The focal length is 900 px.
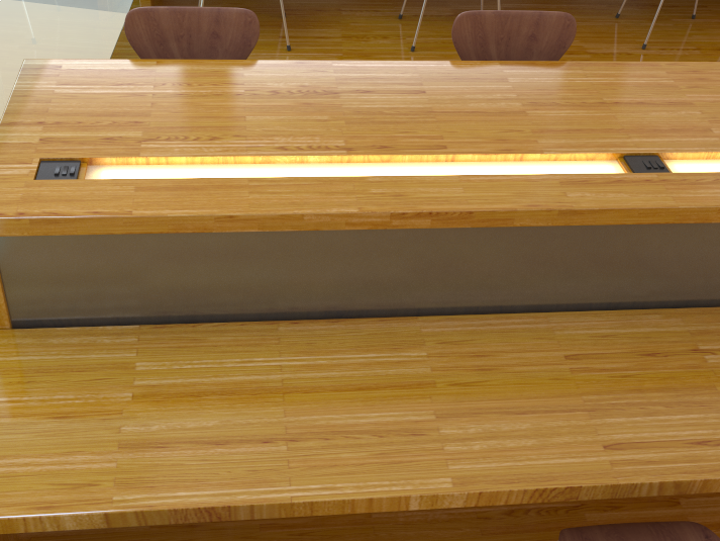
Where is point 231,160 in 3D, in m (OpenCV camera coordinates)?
(-0.31, -0.26, 2.13)

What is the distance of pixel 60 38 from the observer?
2.95 metres

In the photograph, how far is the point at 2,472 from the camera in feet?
5.75

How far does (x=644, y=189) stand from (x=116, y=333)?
129 cm

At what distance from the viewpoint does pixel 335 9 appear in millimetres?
4357

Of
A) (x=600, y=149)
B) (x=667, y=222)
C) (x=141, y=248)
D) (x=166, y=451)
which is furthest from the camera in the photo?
(x=600, y=149)

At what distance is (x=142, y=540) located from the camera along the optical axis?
2351 millimetres

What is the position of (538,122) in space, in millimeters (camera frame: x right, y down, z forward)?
(470, -388, 2354)

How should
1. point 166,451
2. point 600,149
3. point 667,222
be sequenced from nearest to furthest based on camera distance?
point 166,451 → point 667,222 → point 600,149

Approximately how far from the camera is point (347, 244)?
2.05 m

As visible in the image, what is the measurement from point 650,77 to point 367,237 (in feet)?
3.68

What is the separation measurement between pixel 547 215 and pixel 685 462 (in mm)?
602

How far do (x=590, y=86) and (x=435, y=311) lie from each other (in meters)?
0.85

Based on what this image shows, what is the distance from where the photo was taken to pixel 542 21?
2.73 meters

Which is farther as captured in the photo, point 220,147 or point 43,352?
point 220,147

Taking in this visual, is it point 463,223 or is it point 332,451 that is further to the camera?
point 463,223

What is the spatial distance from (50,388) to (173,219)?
448 mm

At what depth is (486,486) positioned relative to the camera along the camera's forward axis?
1812mm

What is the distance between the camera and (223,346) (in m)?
2.07

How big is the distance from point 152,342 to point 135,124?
1.81ft

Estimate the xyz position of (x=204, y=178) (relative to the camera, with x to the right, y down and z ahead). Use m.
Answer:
(-0.36, -0.21, 2.04)

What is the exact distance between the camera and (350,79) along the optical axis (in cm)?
248

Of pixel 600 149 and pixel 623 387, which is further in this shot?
pixel 600 149
